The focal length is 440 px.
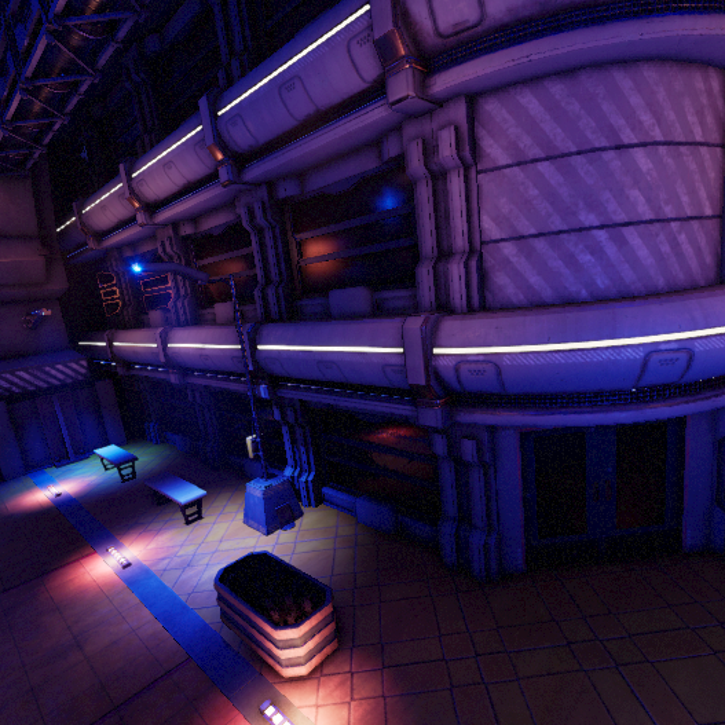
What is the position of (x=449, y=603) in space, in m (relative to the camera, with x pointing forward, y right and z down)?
(7.09, 1.45, 4.00)

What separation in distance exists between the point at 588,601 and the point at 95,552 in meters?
10.4

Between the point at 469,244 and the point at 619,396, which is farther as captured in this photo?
the point at 469,244

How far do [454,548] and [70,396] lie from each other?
16099mm

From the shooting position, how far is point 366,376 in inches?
302

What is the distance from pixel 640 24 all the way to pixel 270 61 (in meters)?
5.64

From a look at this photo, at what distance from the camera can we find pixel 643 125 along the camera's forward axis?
19.0ft

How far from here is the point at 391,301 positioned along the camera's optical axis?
823 cm

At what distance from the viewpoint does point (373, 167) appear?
8.02m

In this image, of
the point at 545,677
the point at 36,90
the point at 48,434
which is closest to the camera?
the point at 545,677

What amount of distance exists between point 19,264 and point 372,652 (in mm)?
17513

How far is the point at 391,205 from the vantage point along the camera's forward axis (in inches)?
318

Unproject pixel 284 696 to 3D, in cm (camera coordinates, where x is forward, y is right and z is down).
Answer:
(580, -104, 449)

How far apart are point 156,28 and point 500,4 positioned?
1128 cm

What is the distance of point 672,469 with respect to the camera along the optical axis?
730 centimetres

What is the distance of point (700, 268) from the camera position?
643 cm

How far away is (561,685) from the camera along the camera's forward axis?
536cm

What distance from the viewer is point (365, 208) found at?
854cm

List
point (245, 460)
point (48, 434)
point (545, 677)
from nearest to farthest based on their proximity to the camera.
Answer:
point (545, 677) → point (245, 460) → point (48, 434)

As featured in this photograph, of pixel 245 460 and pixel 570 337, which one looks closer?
pixel 570 337

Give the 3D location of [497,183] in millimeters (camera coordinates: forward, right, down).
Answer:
(6381, 1968, -2577)

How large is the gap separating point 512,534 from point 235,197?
9624mm
